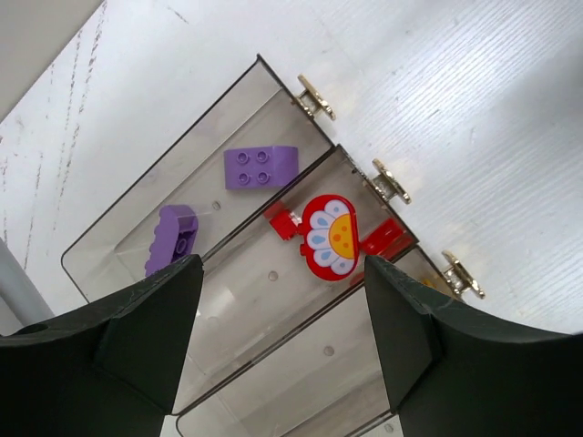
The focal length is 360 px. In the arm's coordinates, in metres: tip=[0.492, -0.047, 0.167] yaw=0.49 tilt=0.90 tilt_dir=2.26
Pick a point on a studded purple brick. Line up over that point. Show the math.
Studded purple brick: pixel (251, 167)
Where the gripper would land: (324, 242)
Offset right in the image: about -0.060 m
Offset up in the image: about 0.059 m
Image right, in the arm's axes = (cos(yaw), sin(yaw)) = (cos(0.49), sin(0.49)) = (0.882, 0.471)
Image up, in the arm's axes = (-sin(yaw), cos(yaw)) = (-0.471, 0.882)
Move = offset right * image right + offset up * image up = -0.060 * (0.882, 0.471) + 0.059 * (-0.471, 0.882) = (-0.081, 0.024) m
Target = tip + move = (0.492, -0.047) + (-0.081, 0.024) = (0.411, -0.023) m
Length of the move = sqrt((-0.081)^2 + 0.024^2) = 0.084 m
Lined up before moving (within 0.02 m)? 0.084 >= 0.02, so no
